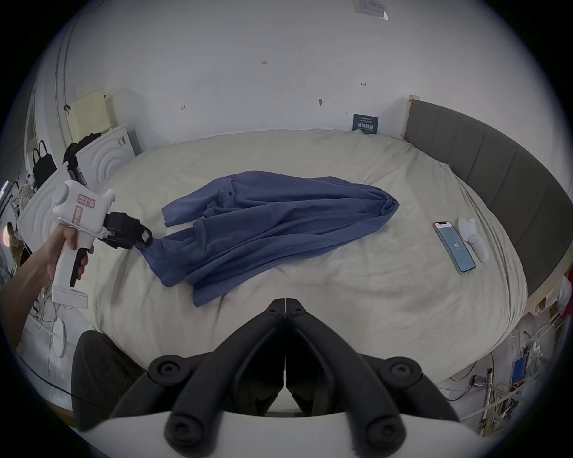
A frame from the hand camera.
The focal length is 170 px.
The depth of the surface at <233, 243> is 28.2 cm.
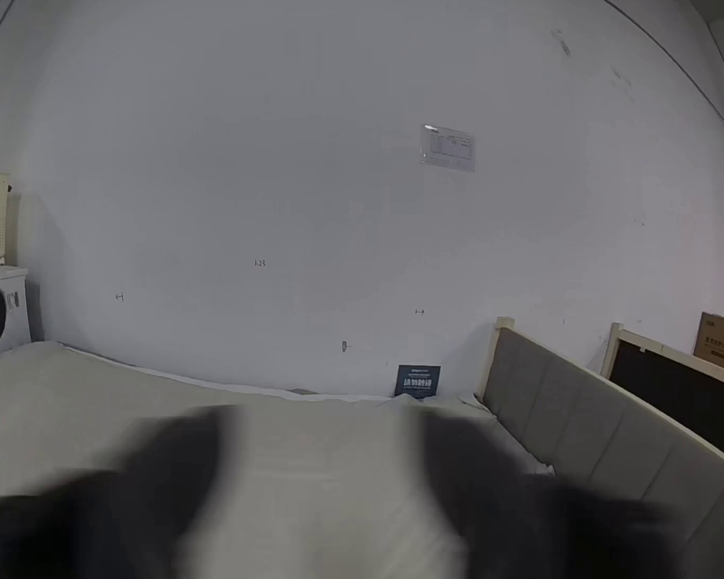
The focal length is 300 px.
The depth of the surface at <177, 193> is 97.7 cm.
